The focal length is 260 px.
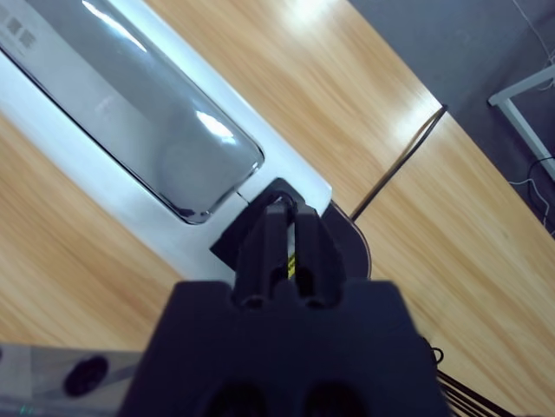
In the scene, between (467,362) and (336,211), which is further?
(467,362)

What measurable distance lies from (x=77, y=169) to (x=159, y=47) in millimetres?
69

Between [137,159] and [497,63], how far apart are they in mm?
2002

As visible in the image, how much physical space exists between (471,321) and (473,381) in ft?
0.313

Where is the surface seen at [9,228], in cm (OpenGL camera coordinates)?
(-31.0, -0.8, -28.0)

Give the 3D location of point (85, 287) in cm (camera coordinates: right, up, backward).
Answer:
(-22.9, -7.7, -29.4)

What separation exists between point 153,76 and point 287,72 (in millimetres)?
289

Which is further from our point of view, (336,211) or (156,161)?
(336,211)

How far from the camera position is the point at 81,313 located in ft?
0.957

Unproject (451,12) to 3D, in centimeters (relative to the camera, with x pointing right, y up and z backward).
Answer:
(91.0, 113.3, -136.4)

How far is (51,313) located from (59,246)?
76 mm

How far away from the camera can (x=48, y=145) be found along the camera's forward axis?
113mm

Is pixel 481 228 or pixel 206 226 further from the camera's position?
pixel 481 228

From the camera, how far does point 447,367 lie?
1.283 ft

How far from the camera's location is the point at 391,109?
0.392m

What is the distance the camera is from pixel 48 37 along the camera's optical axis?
10.8 centimetres

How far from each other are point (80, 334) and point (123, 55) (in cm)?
31.4

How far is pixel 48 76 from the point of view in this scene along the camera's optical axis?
0.353 ft

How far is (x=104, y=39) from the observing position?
11.3 centimetres

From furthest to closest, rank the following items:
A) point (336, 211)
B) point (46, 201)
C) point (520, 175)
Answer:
1. point (520, 175)
2. point (46, 201)
3. point (336, 211)

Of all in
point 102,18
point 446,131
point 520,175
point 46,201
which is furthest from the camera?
point 520,175

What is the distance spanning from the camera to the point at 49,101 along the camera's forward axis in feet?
0.356

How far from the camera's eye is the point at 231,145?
4.78 inches
